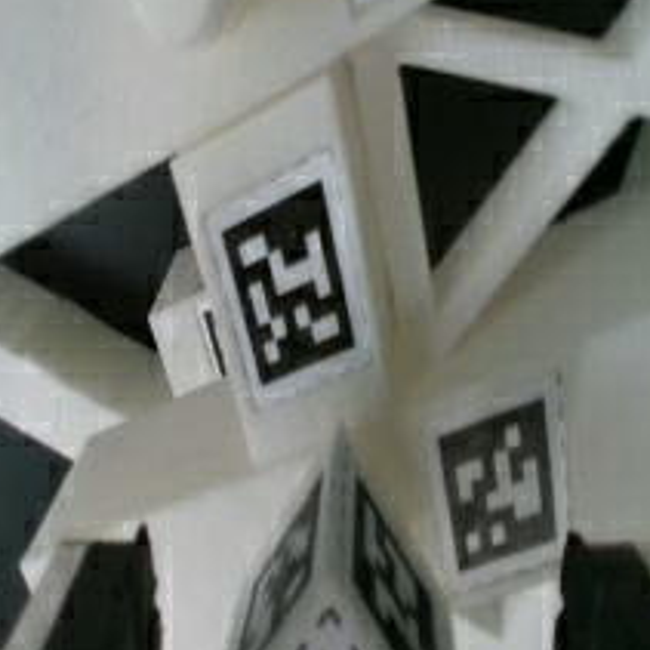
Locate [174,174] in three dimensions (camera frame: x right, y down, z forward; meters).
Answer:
(-0.028, -0.016, 0.089)

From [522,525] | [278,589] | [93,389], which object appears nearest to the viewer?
[278,589]

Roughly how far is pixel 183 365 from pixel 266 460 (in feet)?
0.320

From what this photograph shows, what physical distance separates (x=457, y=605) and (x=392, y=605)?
0.035 metres

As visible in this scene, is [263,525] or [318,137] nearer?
[318,137]

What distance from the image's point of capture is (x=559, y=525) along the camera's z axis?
0.334 ft

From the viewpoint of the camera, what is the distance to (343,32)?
0.080 meters

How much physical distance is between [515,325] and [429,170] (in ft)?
0.291

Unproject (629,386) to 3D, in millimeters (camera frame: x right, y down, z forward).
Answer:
(58, 7, 92)

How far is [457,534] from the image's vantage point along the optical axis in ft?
0.344

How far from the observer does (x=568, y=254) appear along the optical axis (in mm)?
103

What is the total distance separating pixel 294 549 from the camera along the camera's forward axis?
0.086 m

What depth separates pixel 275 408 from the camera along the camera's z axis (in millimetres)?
102

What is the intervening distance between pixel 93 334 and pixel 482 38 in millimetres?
181

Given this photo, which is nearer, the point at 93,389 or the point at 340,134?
the point at 340,134

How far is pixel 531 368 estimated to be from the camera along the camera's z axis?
3.68 inches

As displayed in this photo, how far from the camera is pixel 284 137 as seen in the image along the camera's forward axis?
8.6 centimetres

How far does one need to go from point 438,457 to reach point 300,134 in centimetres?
4.7

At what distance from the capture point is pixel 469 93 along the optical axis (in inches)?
6.74

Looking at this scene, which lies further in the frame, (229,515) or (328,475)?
(229,515)

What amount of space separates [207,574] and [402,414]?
0.050 meters

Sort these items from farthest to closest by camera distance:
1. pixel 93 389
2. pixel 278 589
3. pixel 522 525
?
pixel 93 389
pixel 522 525
pixel 278 589

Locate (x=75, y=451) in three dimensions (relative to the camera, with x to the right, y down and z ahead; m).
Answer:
(-0.103, 0.029, 0.203)
